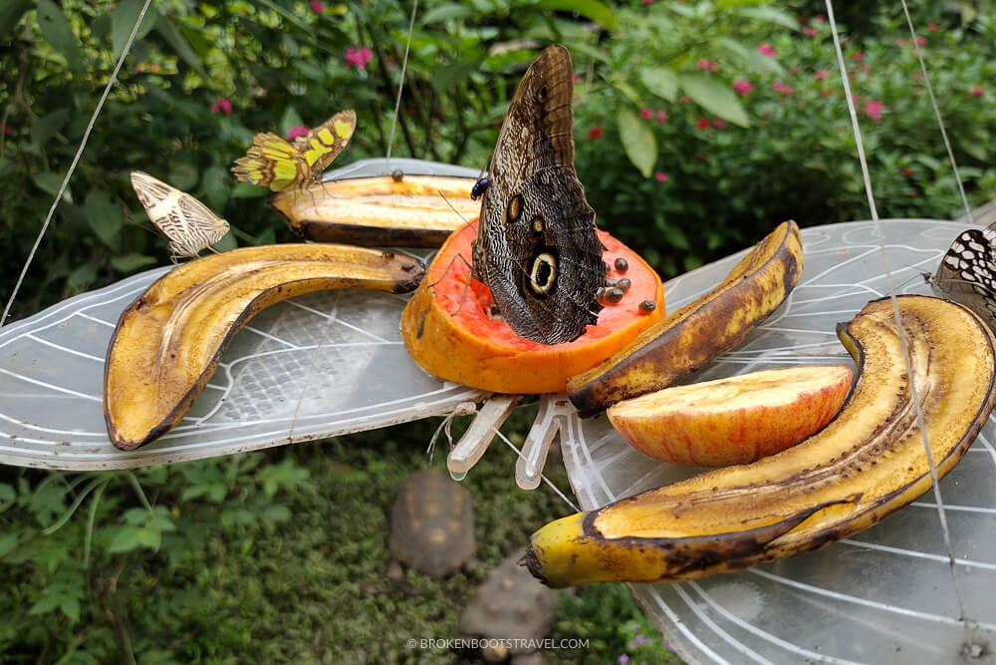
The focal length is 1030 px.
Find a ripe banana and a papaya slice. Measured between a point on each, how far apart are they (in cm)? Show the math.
Ripe banana: pixel (214, 316), depth ≈ 43.5 cm
Papaya slice: pixel (495, 346), depth ≈ 41.2 cm
Offset across the image ≈ 11.9 cm
Depth offset = 43.5 − 41.2 = 2.3 cm
Straight-line distance = √(offset across the image² + depth offset²) = √(11.9² + 2.3²) = 12.1 cm
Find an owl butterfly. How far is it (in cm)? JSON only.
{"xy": [538, 212], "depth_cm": 40.2}
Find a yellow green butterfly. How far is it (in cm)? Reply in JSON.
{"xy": [295, 155], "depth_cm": 48.2}
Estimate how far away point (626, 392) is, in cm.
39.3
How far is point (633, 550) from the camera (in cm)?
33.5
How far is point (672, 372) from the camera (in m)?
0.398
